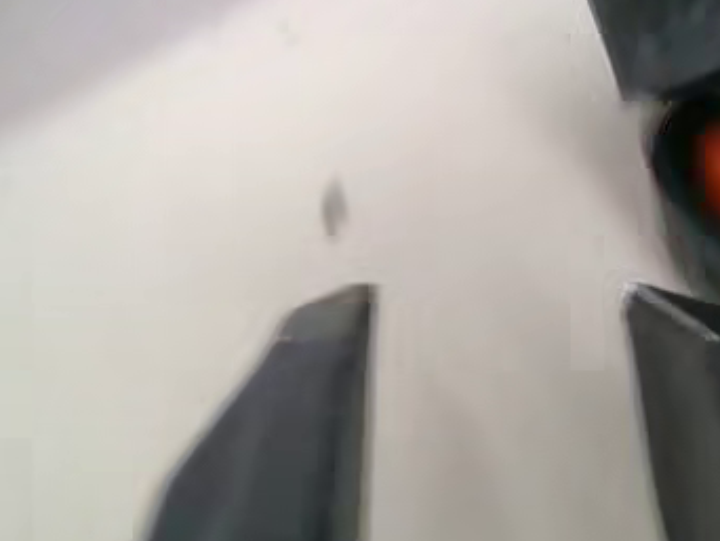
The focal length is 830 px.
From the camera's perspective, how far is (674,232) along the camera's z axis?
0.160 meters

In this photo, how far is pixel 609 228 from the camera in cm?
17.3

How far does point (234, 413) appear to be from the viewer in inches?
2.91

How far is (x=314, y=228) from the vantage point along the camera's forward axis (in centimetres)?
19.7

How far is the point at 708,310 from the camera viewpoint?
0.324 feet
